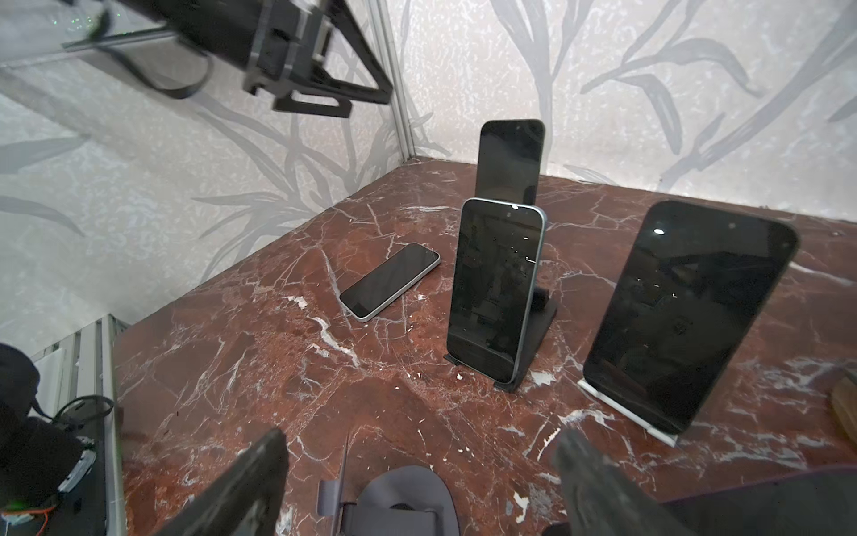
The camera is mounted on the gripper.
pre-approach fingertip alignment for the phone located at (x=709, y=257) ... 18.5 cm to the right and 0.9 cm up.
the stand located at (x=542, y=306) forward separation from the jaw tips along the tool axis ... 22.0 cm.
the phone located at (x=709, y=257) axial distance ahead of gripper ... 10.7 cm.
the stand located at (x=542, y=306) side relative to gripper (left/right) ... Right.
